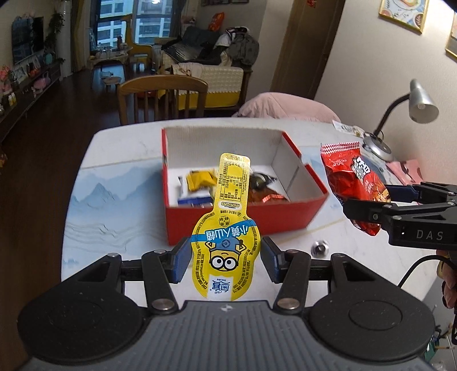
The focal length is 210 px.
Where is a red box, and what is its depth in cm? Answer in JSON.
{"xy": [276, 217], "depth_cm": 34.1}
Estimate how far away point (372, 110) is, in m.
0.925
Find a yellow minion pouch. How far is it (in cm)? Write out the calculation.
Position in the image: (226, 245)
Opposite edges: (198, 220), (260, 236)
Apparent size = sqrt((260 - 198)^2 + (236 - 220)^2) = 64 px
Actual size: about 4.7 cm
Depth = focal length * actual size / apparent size = 210 * 4.7 / 64 = 15.4 cm
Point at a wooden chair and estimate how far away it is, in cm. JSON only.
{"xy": [162, 82], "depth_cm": 89.6}
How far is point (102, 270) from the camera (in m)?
0.077
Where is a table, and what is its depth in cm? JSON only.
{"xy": [114, 182], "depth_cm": 42.1}
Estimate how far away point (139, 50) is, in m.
3.459
